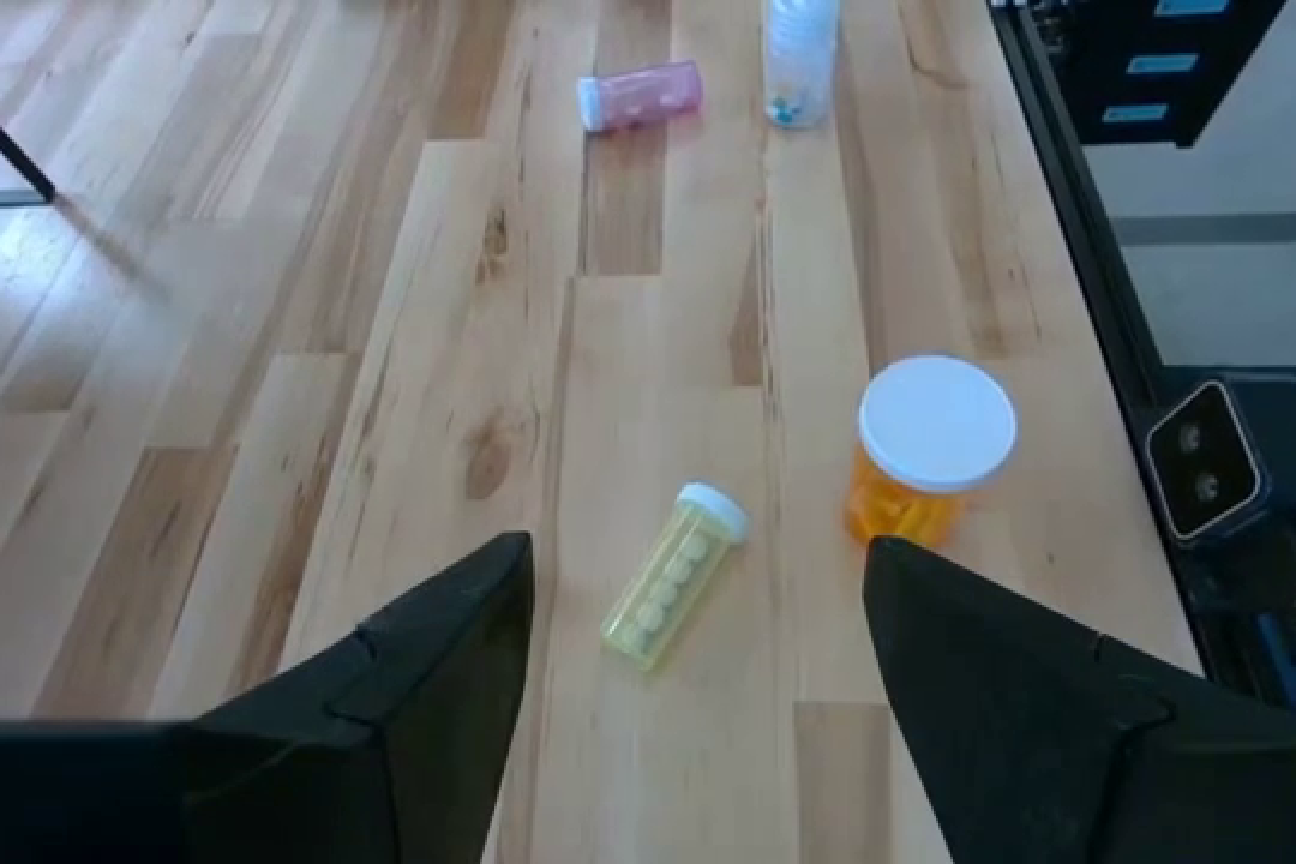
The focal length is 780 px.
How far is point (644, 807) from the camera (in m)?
0.245
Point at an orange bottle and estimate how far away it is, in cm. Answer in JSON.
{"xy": [927, 457], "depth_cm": 22.7}
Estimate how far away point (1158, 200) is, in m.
1.494
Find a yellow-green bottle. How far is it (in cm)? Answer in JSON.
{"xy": [675, 572], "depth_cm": 28.4}
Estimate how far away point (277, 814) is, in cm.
4.3
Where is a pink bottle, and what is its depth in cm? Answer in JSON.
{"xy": [639, 97], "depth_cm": 40.3}
